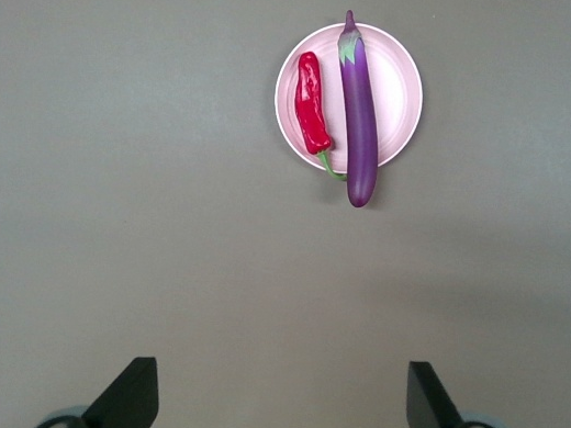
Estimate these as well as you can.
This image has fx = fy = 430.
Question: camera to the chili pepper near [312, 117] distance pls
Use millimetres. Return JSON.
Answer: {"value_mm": 574}

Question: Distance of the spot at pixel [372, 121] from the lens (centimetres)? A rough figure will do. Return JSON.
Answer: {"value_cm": 55}

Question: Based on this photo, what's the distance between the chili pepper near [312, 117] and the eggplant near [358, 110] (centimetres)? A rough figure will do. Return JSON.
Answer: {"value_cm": 6}

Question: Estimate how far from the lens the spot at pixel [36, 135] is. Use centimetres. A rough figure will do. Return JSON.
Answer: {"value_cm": 67}

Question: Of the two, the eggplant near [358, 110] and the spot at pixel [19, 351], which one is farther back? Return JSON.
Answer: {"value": "spot at pixel [19, 351]"}

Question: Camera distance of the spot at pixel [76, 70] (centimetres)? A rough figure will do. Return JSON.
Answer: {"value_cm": 65}

